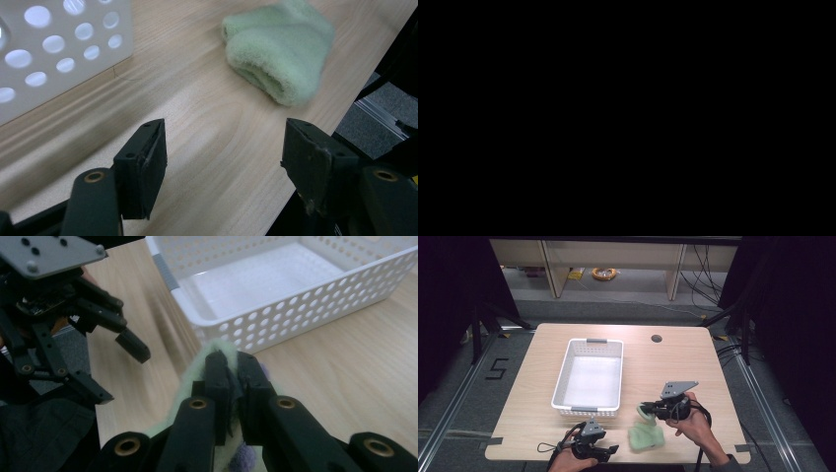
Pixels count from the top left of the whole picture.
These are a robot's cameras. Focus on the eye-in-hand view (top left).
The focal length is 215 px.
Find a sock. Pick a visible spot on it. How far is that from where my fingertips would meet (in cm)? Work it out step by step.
Where the fingertips would meet: at (227, 132), depth ≈ 11.4 cm
Sock: at (279, 46), depth ≈ 14.5 cm
Forward = object depth − fingertip depth = 14.5 − 11.4 = 3.1 cm
Right of the fingertips ≈ 3.8 cm
Down from the fingertips ≈ -5.6 cm
Straight-line distance = √(forward² + right² + down²) = √(3.1² + 3.8² + (-5.6)²) = 7.4 cm
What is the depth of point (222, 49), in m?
0.17
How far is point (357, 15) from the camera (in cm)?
23.9
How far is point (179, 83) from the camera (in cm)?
14.9
